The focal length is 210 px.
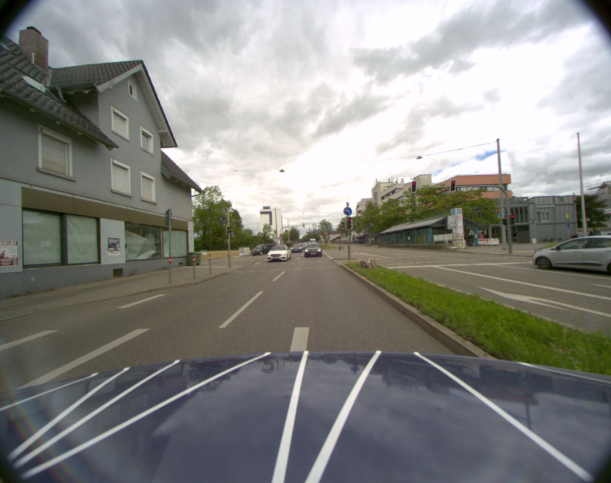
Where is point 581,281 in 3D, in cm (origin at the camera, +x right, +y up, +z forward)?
(968, -133, 756)

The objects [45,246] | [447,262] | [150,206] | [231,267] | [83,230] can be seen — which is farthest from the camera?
[231,267]

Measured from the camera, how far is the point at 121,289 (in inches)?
337

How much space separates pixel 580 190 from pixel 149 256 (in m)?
28.0

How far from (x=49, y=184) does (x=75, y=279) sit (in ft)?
12.3

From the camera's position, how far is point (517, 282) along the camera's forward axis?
7723mm

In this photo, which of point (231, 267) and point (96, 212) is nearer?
point (96, 212)

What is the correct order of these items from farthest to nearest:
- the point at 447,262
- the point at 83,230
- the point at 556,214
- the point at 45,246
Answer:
the point at 556,214 > the point at 447,262 > the point at 83,230 > the point at 45,246

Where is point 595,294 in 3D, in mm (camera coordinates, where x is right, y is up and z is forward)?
(7850, -1382, 5832)

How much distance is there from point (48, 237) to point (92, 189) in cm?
266

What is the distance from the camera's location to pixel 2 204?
22.2ft

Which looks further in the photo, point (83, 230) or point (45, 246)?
point (83, 230)

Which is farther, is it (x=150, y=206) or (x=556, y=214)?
(x=556, y=214)

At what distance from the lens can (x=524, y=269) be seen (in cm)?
1074

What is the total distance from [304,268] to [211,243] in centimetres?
4482

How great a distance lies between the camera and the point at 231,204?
56387 mm

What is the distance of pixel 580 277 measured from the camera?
825cm

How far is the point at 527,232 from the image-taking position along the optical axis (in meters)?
40.9

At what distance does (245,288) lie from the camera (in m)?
8.47

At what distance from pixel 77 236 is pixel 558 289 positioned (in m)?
17.7

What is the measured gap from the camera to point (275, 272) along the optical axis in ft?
41.3

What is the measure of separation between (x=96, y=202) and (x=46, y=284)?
12.6 feet

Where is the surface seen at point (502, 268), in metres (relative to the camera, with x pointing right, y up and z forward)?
(10.02, -1.28, 11.00)
